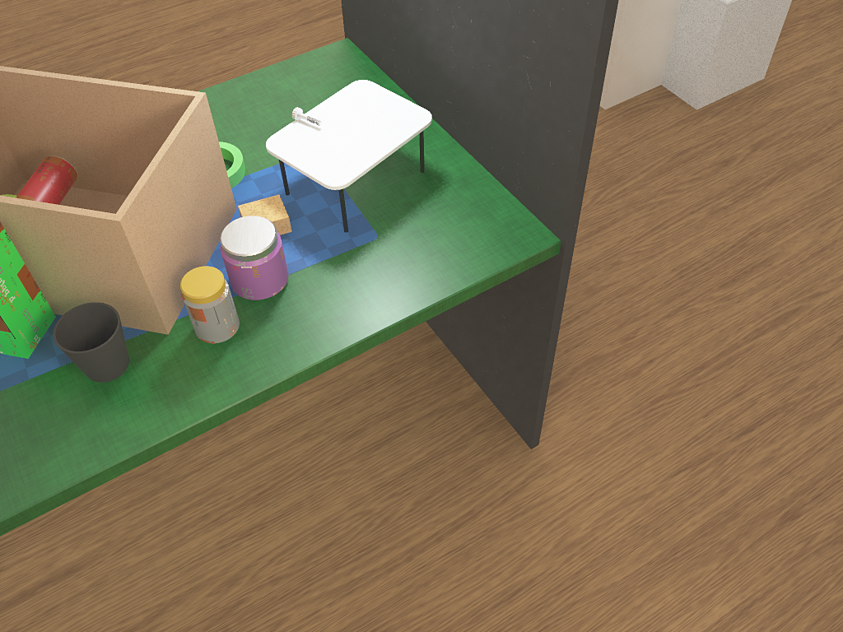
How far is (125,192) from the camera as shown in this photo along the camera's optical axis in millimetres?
1310

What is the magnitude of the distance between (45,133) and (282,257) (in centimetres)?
44.1

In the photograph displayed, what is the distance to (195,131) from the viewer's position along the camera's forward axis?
1.114m

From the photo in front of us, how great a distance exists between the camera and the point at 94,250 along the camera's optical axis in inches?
40.27

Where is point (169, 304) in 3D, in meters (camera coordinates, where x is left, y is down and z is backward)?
(0.349, -0.017, -1.123)

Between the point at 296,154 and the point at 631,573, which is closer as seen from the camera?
the point at 296,154

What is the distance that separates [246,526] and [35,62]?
73.53 inches

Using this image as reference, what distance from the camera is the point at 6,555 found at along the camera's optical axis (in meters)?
1.582

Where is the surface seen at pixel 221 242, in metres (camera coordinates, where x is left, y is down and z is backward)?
(0.274, -0.101, -1.114)

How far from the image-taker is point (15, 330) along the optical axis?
107.6 centimetres

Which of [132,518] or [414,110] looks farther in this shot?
[132,518]

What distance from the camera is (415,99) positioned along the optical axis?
4.784ft

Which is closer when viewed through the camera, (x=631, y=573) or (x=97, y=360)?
(x=97, y=360)

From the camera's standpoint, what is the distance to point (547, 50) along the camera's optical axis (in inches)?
41.69

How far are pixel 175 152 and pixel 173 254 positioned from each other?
0.455 ft

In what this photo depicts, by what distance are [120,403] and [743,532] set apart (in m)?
1.187

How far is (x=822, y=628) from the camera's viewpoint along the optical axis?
146.3 cm
